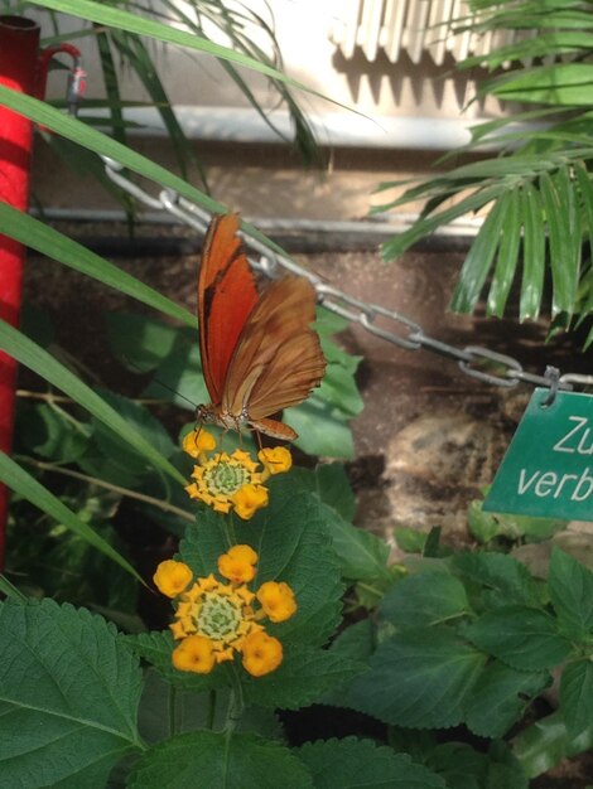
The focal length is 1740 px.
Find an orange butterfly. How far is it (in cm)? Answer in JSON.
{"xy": [254, 338], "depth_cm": 36.7}
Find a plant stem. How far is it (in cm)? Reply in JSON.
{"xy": [111, 488], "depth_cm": 59.1}
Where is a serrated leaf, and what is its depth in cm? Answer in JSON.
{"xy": [281, 560], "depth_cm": 39.2}
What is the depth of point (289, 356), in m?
0.38
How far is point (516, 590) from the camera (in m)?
0.52
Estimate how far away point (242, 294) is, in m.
0.37
